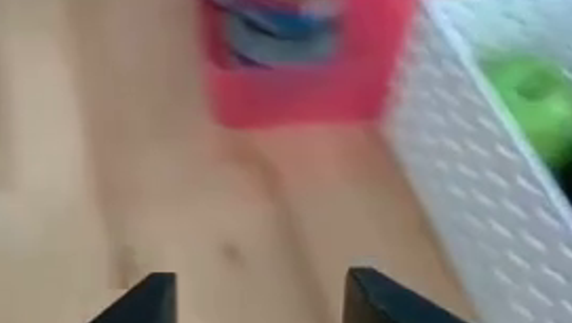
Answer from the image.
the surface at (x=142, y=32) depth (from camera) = 55 centimetres
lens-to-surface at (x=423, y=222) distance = 47 centimetres
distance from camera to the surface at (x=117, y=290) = 41 centimetres
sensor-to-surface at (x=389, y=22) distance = 58 centimetres
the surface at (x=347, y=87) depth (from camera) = 48 centimetres
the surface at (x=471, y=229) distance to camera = 41 centimetres
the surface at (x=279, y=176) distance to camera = 48 centimetres
